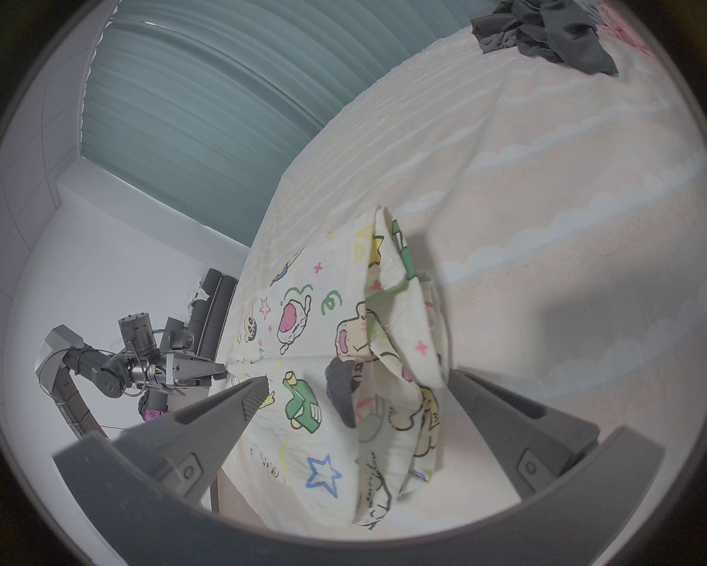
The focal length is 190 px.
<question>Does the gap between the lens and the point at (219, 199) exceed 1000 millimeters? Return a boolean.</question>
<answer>true</answer>
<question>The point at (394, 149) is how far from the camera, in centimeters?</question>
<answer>23.3</answer>
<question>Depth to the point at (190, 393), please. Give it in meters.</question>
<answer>1.305</answer>
